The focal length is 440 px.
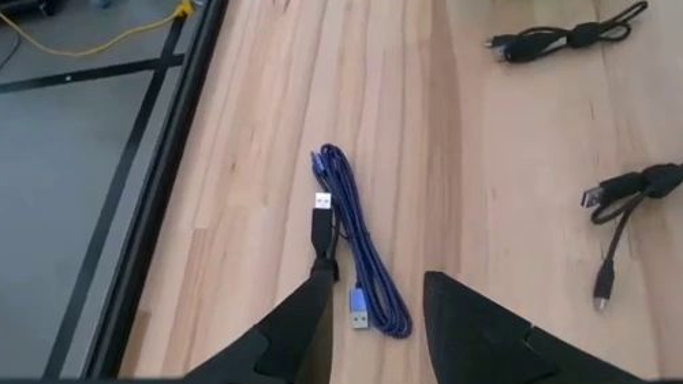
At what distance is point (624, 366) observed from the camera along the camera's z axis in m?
0.255

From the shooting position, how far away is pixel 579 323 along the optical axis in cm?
27.4

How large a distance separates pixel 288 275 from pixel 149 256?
5.56 inches

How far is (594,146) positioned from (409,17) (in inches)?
8.68

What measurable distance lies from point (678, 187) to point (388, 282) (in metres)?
0.205

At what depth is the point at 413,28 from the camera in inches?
17.29

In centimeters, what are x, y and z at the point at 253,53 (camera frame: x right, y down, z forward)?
(-9.7, -15.1, 49.4)

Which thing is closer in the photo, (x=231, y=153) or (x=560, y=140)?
(x=560, y=140)

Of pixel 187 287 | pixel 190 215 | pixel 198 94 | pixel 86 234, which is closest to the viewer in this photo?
pixel 187 287

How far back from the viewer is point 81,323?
145.5 centimetres

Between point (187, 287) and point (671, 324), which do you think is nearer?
point (671, 324)

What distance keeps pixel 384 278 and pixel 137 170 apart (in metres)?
1.638

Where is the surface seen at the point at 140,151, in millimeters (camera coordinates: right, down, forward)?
(-806, -162, 1772)

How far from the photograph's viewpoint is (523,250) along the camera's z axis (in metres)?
0.305

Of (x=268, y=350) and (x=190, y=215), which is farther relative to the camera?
(x=190, y=215)

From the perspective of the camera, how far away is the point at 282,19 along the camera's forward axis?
50.6cm

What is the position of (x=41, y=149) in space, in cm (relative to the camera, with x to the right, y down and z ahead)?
(-134.5, -18.9, 197.8)

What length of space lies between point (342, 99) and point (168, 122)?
0.183m

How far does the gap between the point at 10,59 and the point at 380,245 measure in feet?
9.479

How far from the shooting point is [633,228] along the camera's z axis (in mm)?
291

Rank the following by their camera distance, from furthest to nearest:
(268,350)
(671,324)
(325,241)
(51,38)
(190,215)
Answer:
(51,38) → (190,215) → (325,241) → (671,324) → (268,350)

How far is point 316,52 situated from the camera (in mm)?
464

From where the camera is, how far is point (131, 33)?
7.180 ft
